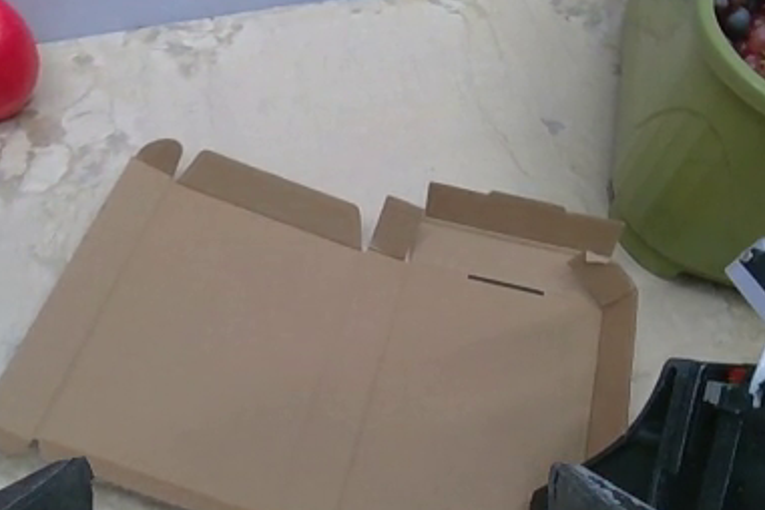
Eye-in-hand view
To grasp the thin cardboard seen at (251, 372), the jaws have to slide left.
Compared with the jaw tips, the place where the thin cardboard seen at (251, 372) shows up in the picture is higher.
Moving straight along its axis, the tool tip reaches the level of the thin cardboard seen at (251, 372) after 21.2 centimetres.
